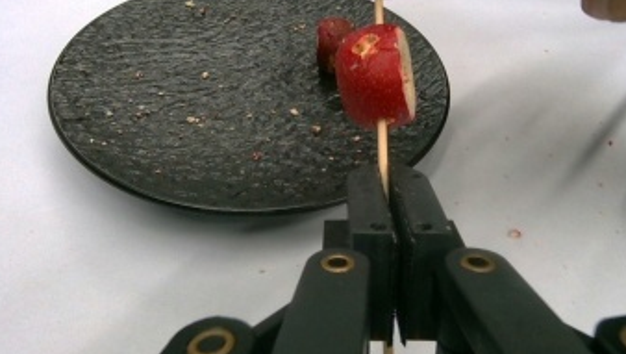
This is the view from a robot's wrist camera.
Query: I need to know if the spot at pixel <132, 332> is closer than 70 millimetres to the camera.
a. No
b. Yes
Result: a
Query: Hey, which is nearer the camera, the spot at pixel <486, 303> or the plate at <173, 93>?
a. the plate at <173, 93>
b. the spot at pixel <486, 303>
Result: b
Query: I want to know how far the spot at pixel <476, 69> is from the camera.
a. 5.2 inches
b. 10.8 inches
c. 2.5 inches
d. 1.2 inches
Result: b
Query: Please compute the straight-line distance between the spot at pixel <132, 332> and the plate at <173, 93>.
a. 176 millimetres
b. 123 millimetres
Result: b
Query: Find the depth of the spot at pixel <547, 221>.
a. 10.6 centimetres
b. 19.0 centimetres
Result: b
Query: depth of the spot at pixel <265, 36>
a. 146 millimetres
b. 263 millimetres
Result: b
